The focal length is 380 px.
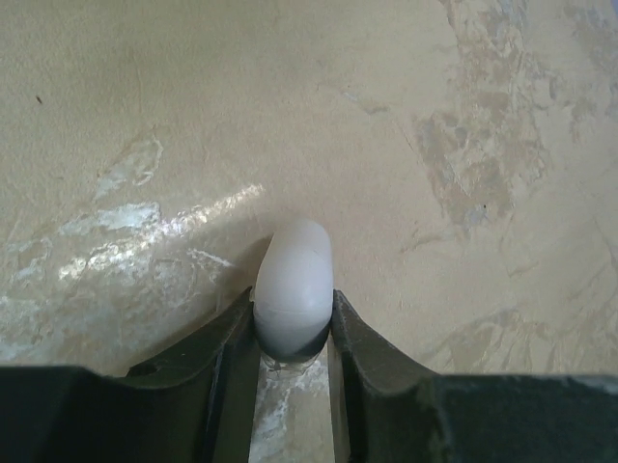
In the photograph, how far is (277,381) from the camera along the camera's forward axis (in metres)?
0.159

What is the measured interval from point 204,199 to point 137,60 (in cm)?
6.2

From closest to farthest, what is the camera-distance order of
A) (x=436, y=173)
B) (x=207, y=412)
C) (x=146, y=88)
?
(x=207, y=412) → (x=146, y=88) → (x=436, y=173)

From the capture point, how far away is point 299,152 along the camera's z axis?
0.183 m

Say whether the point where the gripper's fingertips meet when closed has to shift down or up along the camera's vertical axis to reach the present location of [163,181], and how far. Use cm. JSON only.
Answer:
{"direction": "up", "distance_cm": 4.5}

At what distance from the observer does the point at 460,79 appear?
256 millimetres

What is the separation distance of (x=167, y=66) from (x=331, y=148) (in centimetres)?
8.3

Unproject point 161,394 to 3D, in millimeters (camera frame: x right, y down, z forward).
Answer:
(-18, 19, 44)

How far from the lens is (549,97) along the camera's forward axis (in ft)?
1.031

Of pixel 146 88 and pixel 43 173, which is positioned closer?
pixel 43 173

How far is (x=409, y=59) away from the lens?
234 millimetres

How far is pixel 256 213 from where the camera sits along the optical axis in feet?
0.547

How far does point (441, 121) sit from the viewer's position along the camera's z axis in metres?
0.239

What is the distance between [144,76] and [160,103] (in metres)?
0.012

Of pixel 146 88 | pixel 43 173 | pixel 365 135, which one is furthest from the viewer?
pixel 365 135

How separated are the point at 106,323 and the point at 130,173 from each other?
5.6 cm

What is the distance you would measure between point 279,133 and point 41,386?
0.159 meters

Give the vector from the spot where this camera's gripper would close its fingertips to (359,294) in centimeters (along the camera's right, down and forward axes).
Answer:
(3.0, 0.5, 3.9)

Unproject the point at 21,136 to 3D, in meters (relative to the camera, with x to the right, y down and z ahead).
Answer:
(-0.101, -0.034, 0.128)

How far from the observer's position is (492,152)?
261 millimetres

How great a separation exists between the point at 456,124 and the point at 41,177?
0.227 metres

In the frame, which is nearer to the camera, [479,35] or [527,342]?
[527,342]

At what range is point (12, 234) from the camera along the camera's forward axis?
123 millimetres

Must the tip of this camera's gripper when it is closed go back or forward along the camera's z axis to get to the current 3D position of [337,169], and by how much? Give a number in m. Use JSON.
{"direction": "forward", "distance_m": 0.044}

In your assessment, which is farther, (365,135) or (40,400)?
(365,135)

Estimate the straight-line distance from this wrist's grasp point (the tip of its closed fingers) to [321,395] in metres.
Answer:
0.053

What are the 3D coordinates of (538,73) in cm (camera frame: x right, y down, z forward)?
(18.7, -13.5, 31.1)
